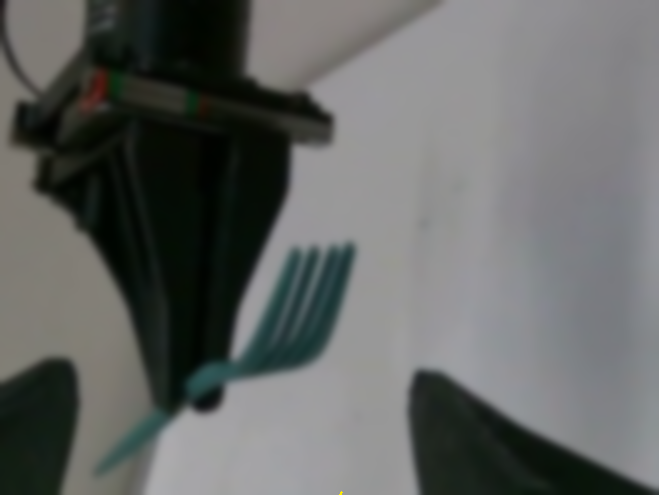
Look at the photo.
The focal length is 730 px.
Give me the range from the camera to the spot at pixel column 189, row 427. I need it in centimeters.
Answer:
65.9 centimeters
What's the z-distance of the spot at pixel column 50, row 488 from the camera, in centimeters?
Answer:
13.1 centimeters
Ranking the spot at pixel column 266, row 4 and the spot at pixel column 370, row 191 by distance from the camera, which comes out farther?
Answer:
the spot at pixel column 266, row 4
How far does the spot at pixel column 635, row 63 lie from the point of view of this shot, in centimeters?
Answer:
53.4 centimeters
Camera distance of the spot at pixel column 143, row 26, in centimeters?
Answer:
22.7 centimeters
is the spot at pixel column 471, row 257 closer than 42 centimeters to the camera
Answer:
no
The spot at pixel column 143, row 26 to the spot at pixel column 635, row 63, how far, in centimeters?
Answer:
41.4 centimeters
